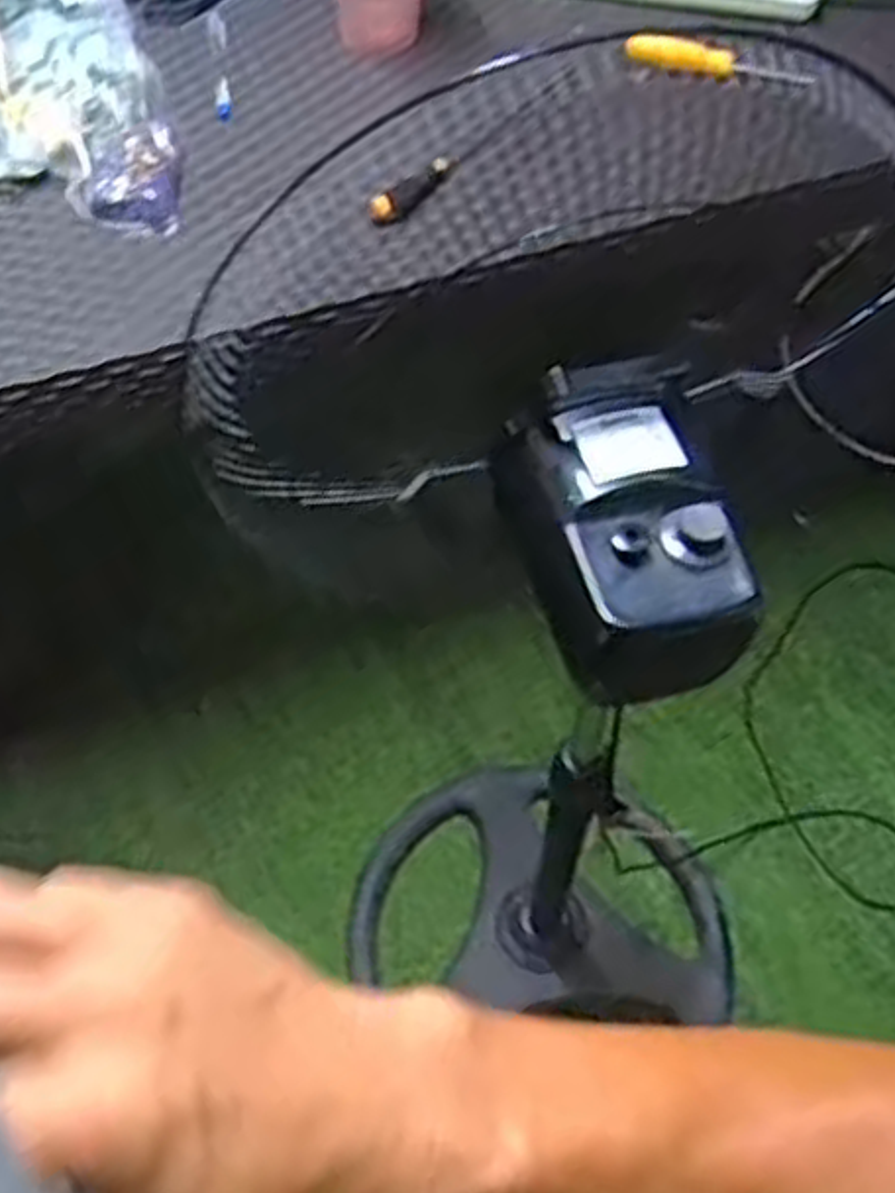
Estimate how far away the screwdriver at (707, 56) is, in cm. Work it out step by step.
Edge pixels: (623, 49), (813, 78)
Real span parallel to the image plane ≈ 17.8 cm
Span in the image = √((813 - 623)² + (78 - 49)²) = 192 px
Focal length ≈ 1270 px
Distance = focal length × real span / span in the image = 1270 × 17.8 / 192 = 117.7 cm
